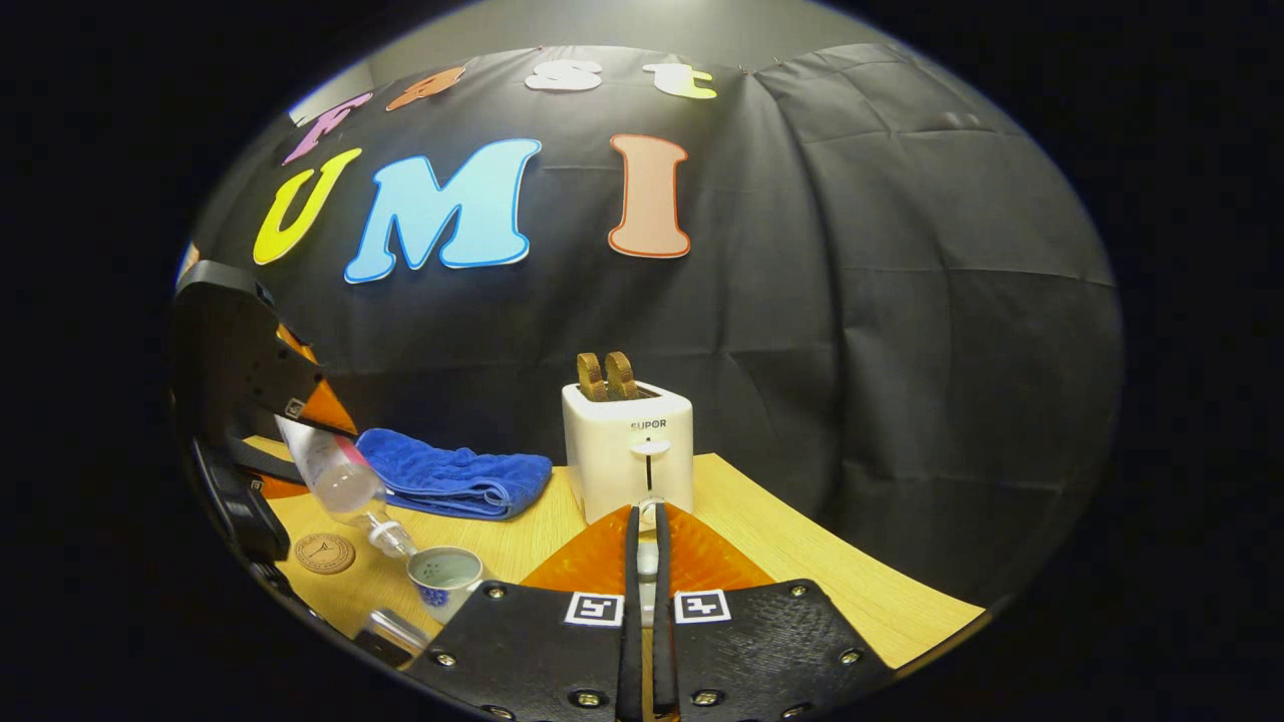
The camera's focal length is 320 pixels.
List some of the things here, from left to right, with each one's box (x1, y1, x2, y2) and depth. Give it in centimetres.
- blue letter M: [344, 138, 541, 284], 42.0 cm
- blue towel: [356, 428, 552, 519], 35.6 cm
- white toaster: [562, 381, 694, 524], 29.4 cm
- round wooden coaster: [577, 353, 607, 401], 36.9 cm
- round wooden coaster: [606, 351, 638, 401], 38.2 cm
- orange letter I: [608, 134, 691, 258], 52.6 cm

